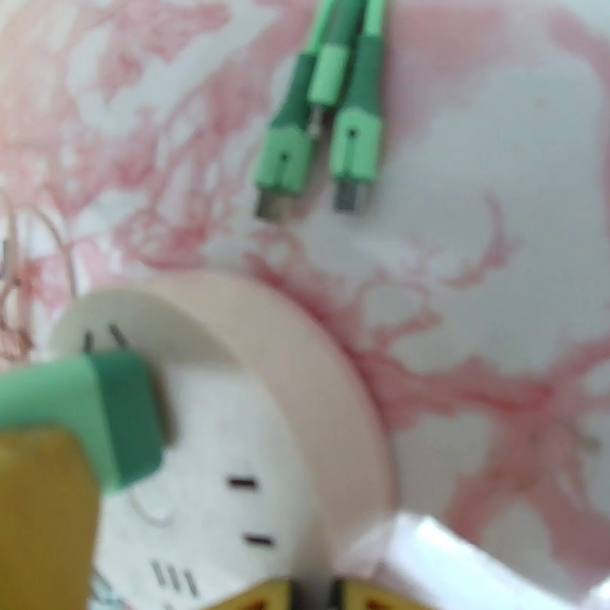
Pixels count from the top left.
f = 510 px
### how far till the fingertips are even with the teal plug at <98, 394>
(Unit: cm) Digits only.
1.2

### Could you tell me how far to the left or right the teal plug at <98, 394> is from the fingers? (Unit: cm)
left 4.1

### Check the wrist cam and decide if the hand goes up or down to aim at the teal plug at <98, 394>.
up

